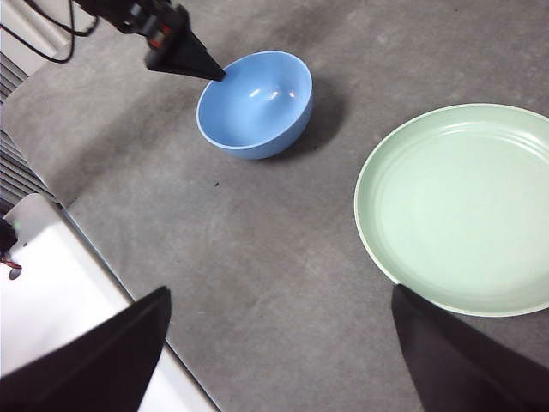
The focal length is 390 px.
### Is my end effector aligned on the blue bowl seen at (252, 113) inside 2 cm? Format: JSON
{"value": false}

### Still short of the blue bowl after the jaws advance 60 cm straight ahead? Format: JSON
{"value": false}

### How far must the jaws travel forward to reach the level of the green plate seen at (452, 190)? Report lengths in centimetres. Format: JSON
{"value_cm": 23.2}

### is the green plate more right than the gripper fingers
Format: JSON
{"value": true}

